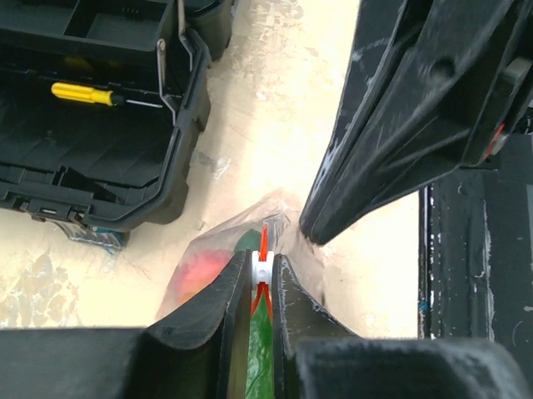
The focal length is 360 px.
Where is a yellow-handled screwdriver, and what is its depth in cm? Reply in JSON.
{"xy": [69, 91], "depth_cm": 46.1}
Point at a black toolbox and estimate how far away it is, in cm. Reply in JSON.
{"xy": [72, 140], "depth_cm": 45.9}
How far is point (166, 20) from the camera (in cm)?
32.8
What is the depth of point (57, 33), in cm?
31.9
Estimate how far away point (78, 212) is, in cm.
33.1
